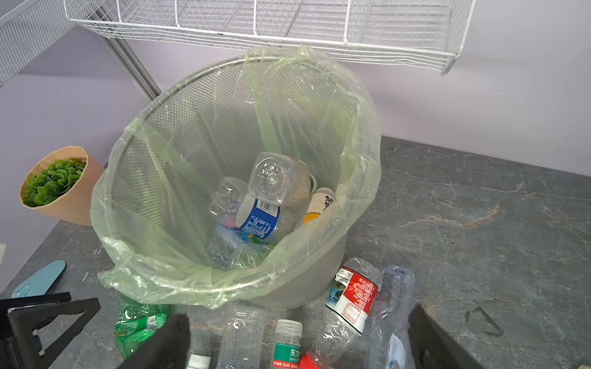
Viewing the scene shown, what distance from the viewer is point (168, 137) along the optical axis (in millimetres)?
322

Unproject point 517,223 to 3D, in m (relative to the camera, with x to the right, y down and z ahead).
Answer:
(0.384, 0.063, 0.444)

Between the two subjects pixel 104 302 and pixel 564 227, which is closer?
pixel 564 227

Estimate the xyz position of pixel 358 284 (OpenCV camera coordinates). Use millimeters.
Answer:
(94, 138, 382)

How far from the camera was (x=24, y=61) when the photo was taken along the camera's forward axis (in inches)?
16.47

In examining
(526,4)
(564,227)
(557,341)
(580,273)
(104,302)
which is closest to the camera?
(526,4)

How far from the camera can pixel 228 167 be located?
41.6 cm

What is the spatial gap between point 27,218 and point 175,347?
0.737 metres

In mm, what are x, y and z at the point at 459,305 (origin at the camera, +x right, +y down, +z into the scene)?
(253, 175, 401)

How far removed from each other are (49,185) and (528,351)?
0.832 metres

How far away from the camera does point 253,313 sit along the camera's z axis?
0.399 meters

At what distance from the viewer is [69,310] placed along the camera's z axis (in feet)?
1.005

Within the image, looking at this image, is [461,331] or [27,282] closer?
[461,331]

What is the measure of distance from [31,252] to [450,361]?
0.826 meters

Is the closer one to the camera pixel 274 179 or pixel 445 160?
pixel 274 179

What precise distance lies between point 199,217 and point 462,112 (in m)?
0.486

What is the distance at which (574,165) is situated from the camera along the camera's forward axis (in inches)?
18.22

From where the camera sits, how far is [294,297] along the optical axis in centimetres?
35.6

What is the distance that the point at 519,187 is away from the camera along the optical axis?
18.66 inches

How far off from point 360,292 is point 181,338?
331mm

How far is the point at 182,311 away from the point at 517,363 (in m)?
0.521

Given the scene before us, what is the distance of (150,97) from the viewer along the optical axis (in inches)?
31.27

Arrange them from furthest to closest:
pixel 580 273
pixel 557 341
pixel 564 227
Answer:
1. pixel 564 227
2. pixel 580 273
3. pixel 557 341
